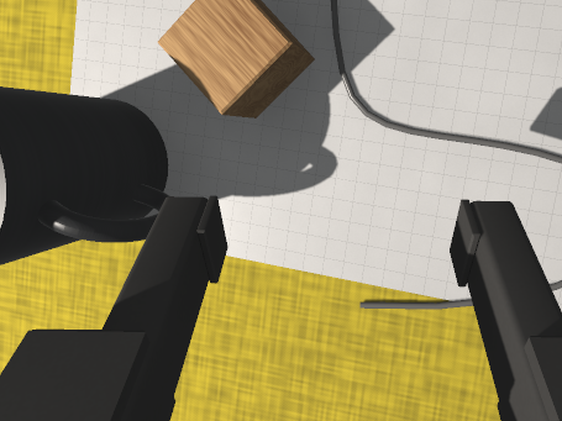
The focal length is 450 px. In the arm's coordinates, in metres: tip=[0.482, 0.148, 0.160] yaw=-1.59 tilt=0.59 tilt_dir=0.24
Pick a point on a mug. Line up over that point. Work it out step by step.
Mug: pixel (45, 173)
Going straight down, the gripper lands at: (377, 180)
Gap right in the image ≈ -0.127 m
Gap up in the image ≈ 0.009 m
Image right, in the arm's axes = (cos(yaw), sin(yaw)) = (cos(-1.59), sin(-1.59)) = (-0.019, -1.000)
Image up, in the arm's axes = (-sin(yaw), cos(yaw)) = (1.000, -0.019)
Move = gap right · image right + gap up · image up = -0.127 · (-0.019, -1.000) + 0.009 · (1.000, -0.019) = (0.011, 0.127) m
Goal = tip + move = (0.482, 0.148) + (0.011, 0.127) = (0.493, 0.275) m
Length of the move = √(0.011² + 0.127²) = 0.127 m
Lined up before the move (within 0.02 m)? 0.127 ≥ 0.02, so no
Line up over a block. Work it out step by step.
Block: pixel (235, 48)
Going straight down, the gripper lands at: (377, 180)
Gap right in the image ≈ -0.063 m
Gap up in the image ≈ 0.065 m
Image right, in the arm's axes = (cos(yaw), sin(yaw)) = (cos(-1.59), sin(-1.59)) = (-0.019, -1.000)
Image up, in the arm's axes = (-sin(yaw), cos(yaw)) = (1.000, -0.019)
Move = gap right · image right + gap up · image up = -0.063 · (-0.019, -1.000) + 0.065 · (1.000, -0.019) = (0.066, 0.062) m
Goal = tip + move = (0.482, 0.148) + (0.066, 0.062) = (0.548, 0.210) m
Length of the move = √(0.066² + 0.062²) = 0.091 m
Lined up before the move (within 0.02 m)? 0.091 ≥ 0.02, so no
